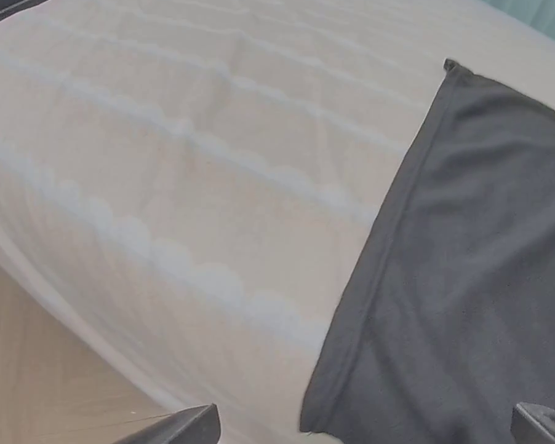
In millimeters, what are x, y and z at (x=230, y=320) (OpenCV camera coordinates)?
(-22, 44, 143)

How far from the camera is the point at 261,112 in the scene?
0.230m

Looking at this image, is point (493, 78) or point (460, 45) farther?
point (460, 45)

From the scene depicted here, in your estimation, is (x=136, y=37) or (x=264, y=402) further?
(x=136, y=37)

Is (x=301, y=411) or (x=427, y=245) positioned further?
(x=427, y=245)

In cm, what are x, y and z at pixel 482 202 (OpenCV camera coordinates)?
(13.6, -1.6, 18.6)

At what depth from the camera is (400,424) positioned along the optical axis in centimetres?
11.5

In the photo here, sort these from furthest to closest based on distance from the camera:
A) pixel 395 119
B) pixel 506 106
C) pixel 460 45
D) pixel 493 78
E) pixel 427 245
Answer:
pixel 460 45, pixel 493 78, pixel 506 106, pixel 395 119, pixel 427 245

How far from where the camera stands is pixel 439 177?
0.650 ft

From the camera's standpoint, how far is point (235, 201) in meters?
0.176

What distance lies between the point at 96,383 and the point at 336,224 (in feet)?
1.761

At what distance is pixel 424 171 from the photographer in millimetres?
201

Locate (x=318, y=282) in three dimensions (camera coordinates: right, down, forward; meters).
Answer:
(0.019, 0.029, 0.149)

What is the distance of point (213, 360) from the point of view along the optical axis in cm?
14.5

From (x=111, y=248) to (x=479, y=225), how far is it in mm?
214

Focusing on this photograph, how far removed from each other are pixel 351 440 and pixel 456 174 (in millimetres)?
182

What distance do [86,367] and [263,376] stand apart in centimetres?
52.4

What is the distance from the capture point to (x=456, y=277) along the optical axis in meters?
0.150

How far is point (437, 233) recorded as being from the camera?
0.168 m

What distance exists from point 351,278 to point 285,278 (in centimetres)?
3.2

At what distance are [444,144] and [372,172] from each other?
7.7 centimetres

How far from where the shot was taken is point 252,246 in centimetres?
15.9

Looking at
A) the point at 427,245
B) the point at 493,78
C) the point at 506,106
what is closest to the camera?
the point at 427,245
